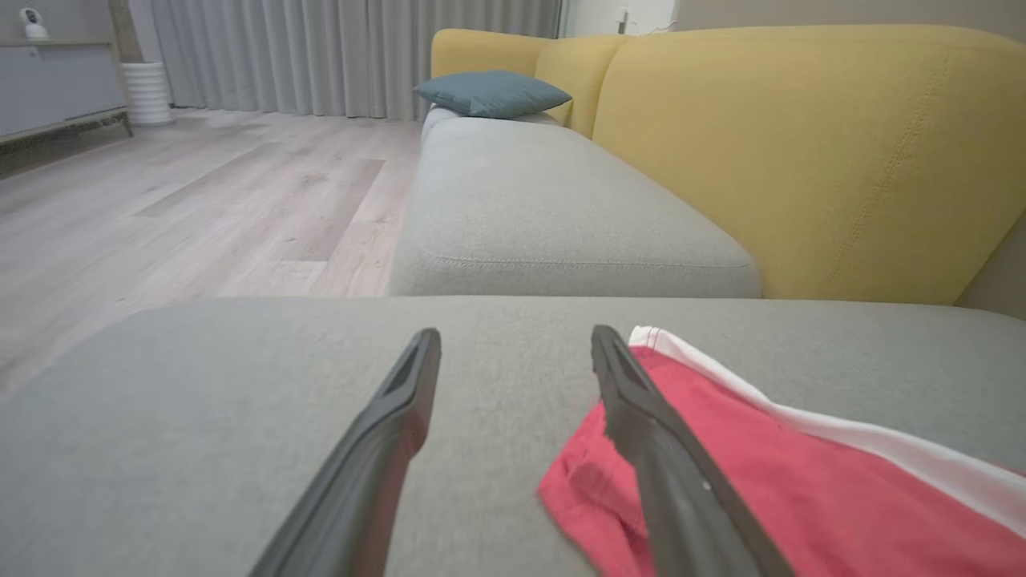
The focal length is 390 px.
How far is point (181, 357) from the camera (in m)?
0.267
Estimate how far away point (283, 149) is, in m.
2.163
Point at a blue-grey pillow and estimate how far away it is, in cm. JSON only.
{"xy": [497, 93], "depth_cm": 145.5}
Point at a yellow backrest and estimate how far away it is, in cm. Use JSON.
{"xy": [831, 135], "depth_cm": 53.1}
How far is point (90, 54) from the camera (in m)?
1.819
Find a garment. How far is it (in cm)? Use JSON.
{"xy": [874, 503], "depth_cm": 16.7}
